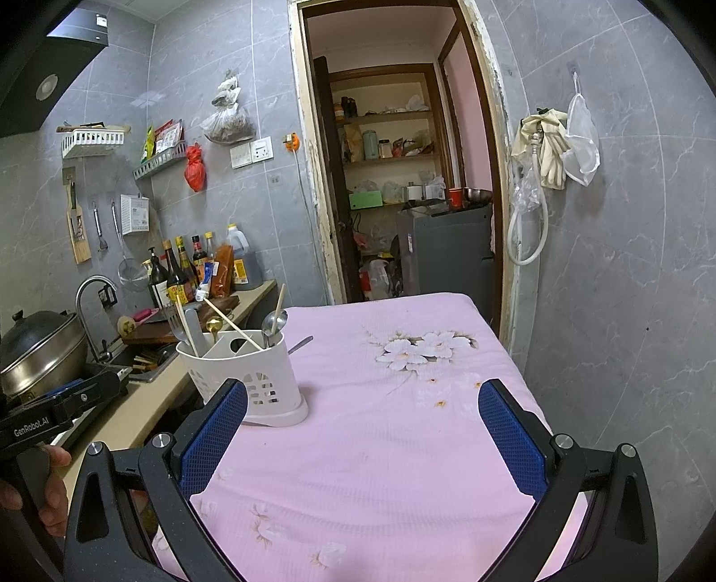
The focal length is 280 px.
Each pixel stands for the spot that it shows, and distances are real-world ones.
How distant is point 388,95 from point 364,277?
1.562 meters

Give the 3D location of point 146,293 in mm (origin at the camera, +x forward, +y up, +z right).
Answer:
(878, 1, -859)

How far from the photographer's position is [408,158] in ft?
6.777

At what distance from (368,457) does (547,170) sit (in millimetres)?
877

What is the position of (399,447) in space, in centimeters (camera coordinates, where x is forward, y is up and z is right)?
(29.1, -18.7, 5.0)

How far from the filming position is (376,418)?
0.343 m

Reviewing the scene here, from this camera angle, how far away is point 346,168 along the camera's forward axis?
2.114 metres

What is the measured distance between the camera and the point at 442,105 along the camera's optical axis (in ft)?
5.649

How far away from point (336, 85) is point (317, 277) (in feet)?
5.996

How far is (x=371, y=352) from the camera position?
1.650ft

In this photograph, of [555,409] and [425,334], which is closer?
[425,334]

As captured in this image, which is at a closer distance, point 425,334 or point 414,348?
point 414,348

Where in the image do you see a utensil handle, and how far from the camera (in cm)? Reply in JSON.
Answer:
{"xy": [301, 344], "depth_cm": 55.7}

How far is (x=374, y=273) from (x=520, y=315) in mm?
1098

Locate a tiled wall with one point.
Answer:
[627, 291]

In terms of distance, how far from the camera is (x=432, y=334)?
530mm

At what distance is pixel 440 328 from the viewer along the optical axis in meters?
0.542

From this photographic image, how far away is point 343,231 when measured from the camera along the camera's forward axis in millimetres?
1754
